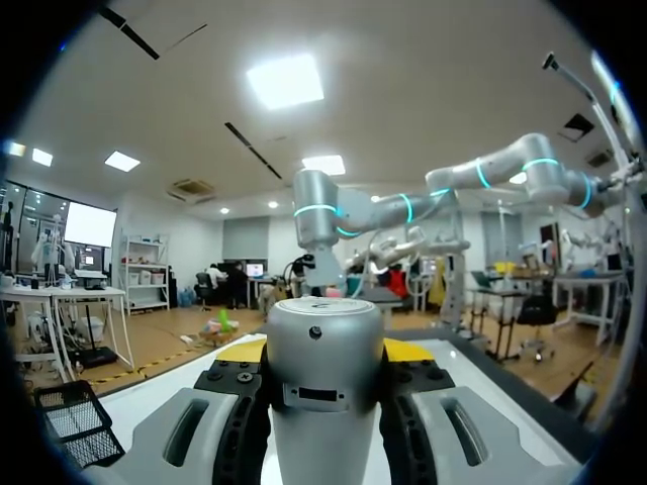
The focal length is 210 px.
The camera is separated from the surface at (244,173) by 131 inches.
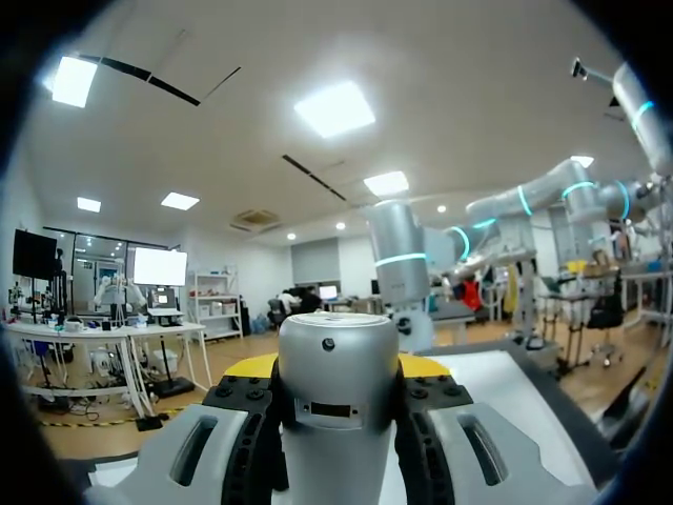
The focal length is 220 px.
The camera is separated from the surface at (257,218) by 170 inches.
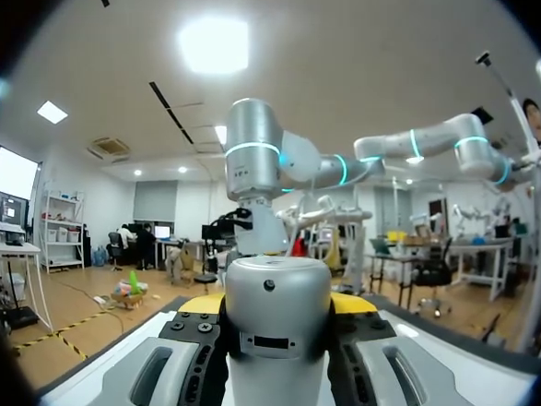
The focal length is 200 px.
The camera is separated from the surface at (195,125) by 110 inches.
